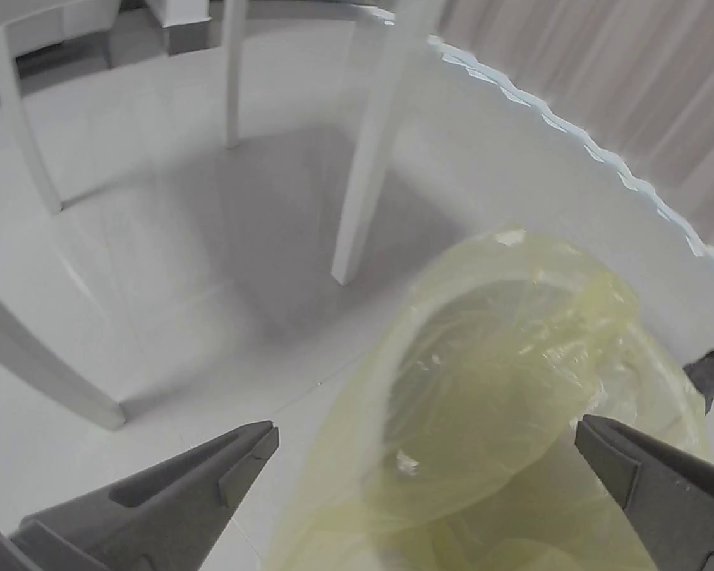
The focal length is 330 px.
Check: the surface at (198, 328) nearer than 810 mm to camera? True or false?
True
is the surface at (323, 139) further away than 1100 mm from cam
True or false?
False
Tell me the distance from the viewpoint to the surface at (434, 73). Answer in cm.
Around 109.5 cm
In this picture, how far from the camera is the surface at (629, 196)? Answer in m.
Around 0.872 m
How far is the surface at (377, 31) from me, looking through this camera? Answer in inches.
Around 52.1 in
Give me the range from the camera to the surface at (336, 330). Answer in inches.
Around 16.6 in
